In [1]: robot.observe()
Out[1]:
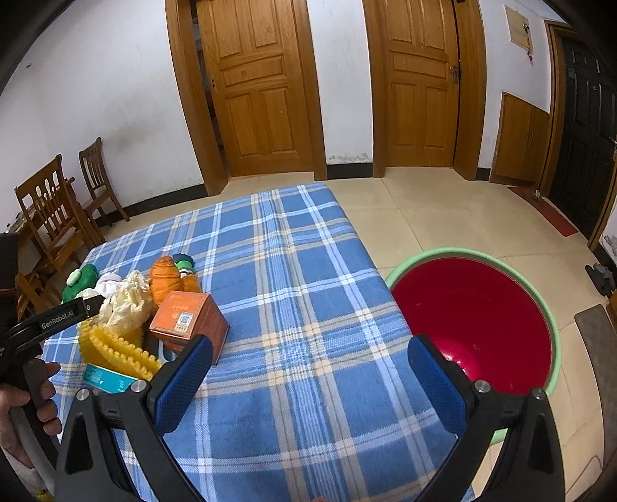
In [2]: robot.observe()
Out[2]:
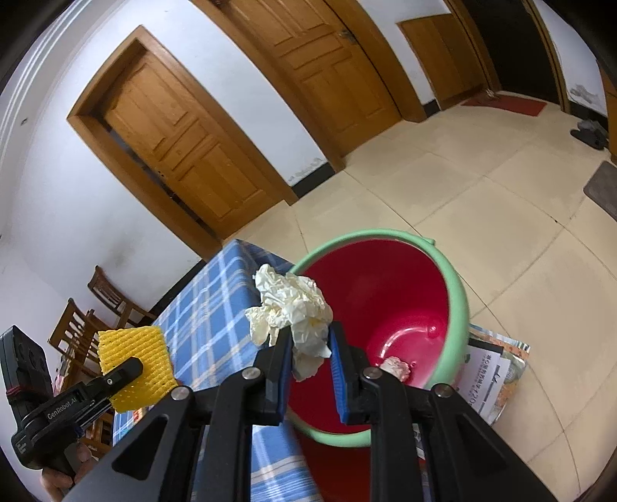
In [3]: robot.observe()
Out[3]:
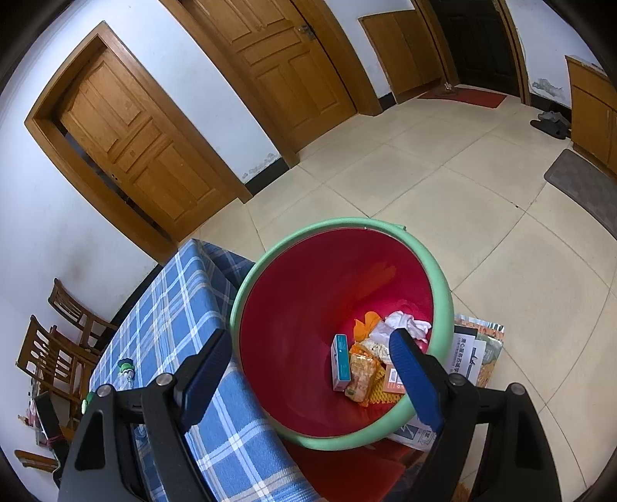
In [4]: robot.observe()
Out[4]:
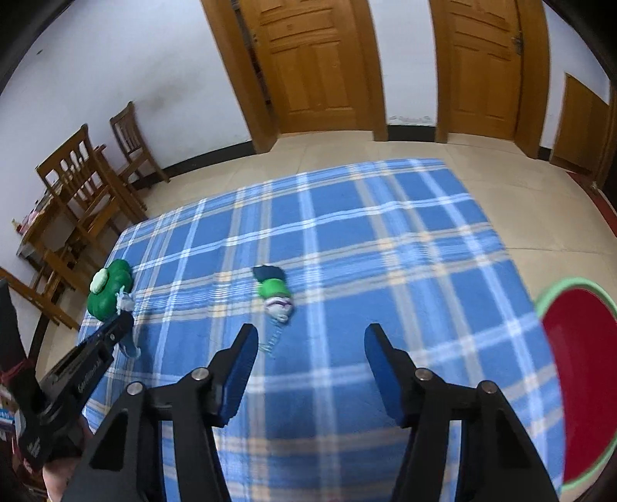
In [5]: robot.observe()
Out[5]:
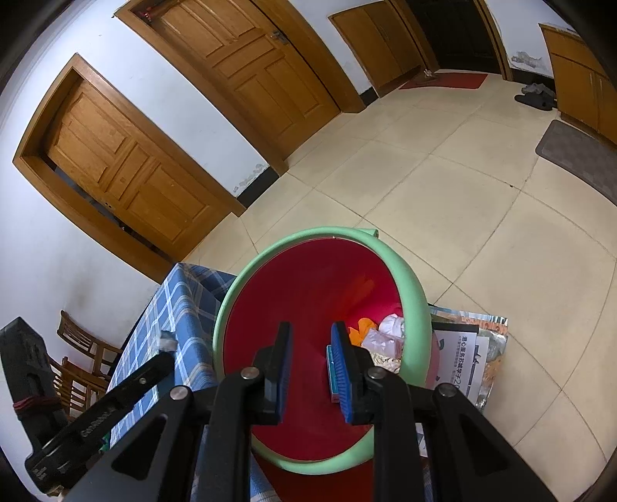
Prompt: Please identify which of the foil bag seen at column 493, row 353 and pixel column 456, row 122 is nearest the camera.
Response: Looks like the foil bag seen at column 493, row 353.

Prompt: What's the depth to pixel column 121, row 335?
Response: Looks like 177.7cm.

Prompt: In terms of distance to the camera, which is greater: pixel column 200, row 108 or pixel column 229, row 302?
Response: Pixel column 200, row 108 is farther.

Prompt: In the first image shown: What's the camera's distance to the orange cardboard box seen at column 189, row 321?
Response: Around 15.9cm.

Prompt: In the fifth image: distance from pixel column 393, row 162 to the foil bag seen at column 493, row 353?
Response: Roughly 107.8cm.

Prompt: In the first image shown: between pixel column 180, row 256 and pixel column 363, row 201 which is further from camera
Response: It's pixel column 363, row 201.

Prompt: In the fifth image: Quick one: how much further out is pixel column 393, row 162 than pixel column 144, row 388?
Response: The gap is 95.9cm.

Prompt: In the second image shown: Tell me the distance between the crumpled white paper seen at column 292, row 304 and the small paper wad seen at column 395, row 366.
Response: I get 32.8cm.

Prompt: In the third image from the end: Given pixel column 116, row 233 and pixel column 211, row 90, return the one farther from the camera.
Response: The farther one is pixel column 116, row 233.

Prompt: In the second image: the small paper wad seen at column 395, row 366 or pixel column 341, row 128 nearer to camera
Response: It looks like the small paper wad seen at column 395, row 366 is nearer.

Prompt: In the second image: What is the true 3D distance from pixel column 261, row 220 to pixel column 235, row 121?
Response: The distance is about 89.1cm.

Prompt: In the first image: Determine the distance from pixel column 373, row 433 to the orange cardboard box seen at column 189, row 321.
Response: It comes to 15.6cm.

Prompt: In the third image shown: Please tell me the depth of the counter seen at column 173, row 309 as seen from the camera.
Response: It's about 31.9cm away.

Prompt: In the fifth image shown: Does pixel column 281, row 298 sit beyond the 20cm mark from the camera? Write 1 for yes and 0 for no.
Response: 1

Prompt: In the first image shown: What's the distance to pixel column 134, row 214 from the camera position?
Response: Maybe 185.1cm.

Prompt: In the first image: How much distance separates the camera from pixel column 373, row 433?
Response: Depth: 13.1cm.

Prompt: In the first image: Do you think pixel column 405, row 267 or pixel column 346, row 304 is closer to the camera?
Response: Closer: pixel column 346, row 304

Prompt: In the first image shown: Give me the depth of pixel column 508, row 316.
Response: Looks like 25.2cm.

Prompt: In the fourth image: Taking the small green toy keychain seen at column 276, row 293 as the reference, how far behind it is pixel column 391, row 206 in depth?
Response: Pixel column 391, row 206 is farther by 5.4cm.

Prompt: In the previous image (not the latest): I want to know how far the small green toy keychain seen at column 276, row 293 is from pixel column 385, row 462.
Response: Just about 14.2cm.

